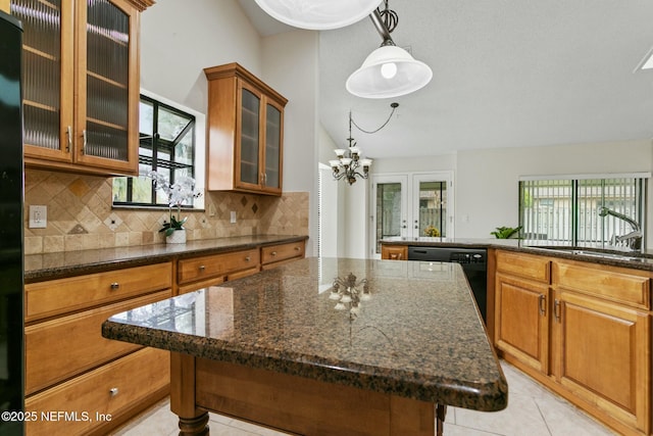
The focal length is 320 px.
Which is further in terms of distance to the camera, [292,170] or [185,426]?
[292,170]

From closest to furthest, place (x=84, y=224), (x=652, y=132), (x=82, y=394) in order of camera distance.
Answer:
(x=82, y=394)
(x=84, y=224)
(x=652, y=132)

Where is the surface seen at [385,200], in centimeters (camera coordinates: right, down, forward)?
(126, -37, 683)

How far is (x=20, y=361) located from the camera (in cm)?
92

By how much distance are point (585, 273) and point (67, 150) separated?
114 inches

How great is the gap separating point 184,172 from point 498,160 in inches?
206

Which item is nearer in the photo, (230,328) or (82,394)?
(230,328)

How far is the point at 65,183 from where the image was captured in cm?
186

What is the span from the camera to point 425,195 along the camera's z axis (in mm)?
6484

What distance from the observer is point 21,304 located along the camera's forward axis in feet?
3.05

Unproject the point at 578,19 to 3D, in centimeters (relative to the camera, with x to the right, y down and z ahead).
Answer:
(248, -195, 313)

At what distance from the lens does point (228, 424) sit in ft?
5.86

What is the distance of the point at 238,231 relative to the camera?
3.43 m

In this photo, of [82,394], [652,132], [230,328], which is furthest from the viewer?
[652,132]

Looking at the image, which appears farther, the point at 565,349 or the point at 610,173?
the point at 610,173

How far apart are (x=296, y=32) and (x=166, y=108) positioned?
189 cm

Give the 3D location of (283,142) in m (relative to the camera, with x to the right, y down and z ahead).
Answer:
(-0.51, -0.89, 3.75)

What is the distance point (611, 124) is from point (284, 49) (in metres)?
4.74

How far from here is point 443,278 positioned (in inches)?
45.1

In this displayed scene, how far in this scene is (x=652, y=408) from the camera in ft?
5.01

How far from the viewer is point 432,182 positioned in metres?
6.43

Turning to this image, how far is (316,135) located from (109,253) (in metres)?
2.48

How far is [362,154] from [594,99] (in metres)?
3.63
